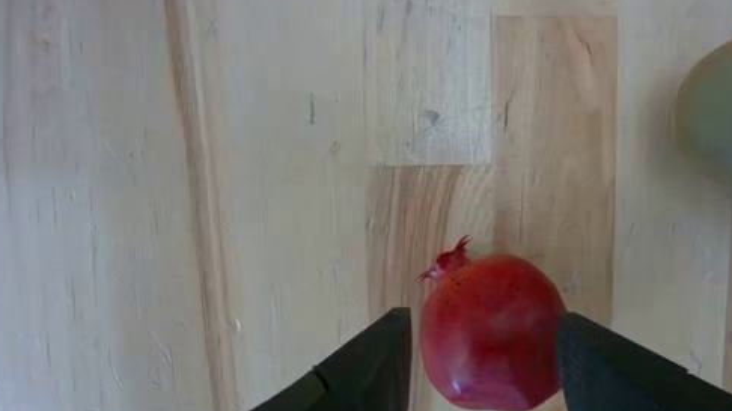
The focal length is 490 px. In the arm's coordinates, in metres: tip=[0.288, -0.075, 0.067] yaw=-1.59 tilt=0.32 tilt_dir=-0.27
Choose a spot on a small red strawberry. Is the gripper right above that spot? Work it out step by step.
Small red strawberry: at (491, 331)
Spot straight below the gripper: (472, 313)
Error right in the image: about 0.004 m
Error up in the image: about -0.005 m
Image right, in the arm's axes = (cos(yaw), sin(yaw)) = (cos(-1.59), sin(-1.59)) = (-0.019, -1.000)
Image up, in the arm's axes = (-sin(yaw), cos(yaw)) = (1.000, -0.019)
Move = error right * image right + error up * image up = 0.004 * (-0.019, -1.000) + (-0.005) * (1.000, -0.019) = (-0.005, -0.004) m
Target = tip + move = (0.288, -0.075) + (-0.005, -0.004) = (0.283, -0.079) m
Length of the move = sqrt((-0.005)^2 + (-0.004)^2) = 0.006 m
Lined up (within 0.02 m)? 0.006 < 0.02, so yes
